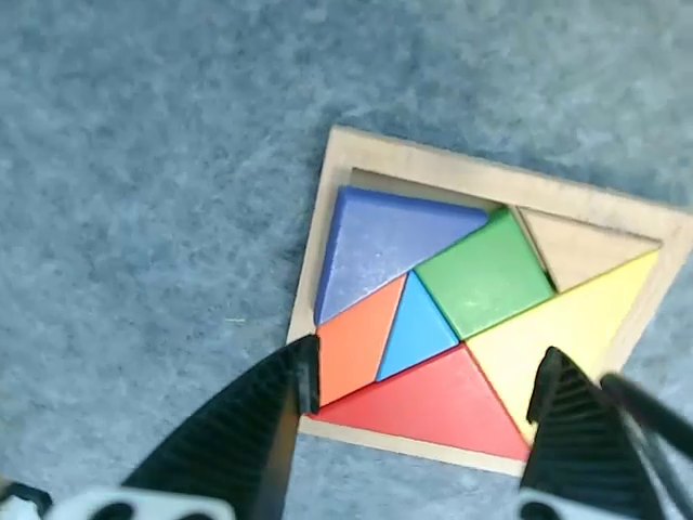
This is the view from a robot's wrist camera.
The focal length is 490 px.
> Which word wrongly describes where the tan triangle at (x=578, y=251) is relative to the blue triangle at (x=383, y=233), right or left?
Left.
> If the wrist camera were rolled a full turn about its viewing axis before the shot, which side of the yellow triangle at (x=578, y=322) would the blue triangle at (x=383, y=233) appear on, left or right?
Left.
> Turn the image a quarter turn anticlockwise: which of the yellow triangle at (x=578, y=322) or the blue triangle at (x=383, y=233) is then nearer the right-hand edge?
The yellow triangle.
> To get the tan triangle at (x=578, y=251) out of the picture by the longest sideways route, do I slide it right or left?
Left.
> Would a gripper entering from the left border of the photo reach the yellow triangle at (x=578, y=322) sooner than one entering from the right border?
No.
